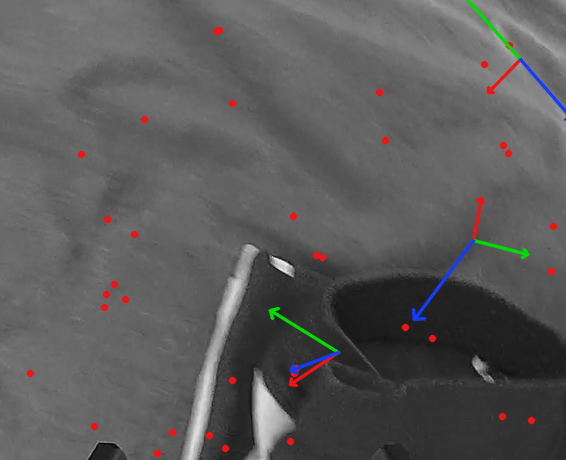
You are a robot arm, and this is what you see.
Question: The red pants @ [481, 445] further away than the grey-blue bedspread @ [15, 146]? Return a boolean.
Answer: False

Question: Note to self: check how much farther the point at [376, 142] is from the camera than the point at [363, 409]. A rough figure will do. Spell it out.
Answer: Four inches.

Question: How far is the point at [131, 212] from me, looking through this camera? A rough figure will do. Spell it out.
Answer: Eight inches.

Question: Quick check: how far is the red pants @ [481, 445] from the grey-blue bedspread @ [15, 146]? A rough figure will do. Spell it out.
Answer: Ten inches.

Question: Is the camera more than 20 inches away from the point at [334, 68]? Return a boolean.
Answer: False

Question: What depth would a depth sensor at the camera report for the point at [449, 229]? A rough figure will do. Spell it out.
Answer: Nine inches.

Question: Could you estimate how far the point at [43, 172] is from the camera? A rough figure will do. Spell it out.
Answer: Eight inches.

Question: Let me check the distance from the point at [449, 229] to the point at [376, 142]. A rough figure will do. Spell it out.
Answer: Two inches.

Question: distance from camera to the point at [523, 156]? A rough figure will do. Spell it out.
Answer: Nine inches.

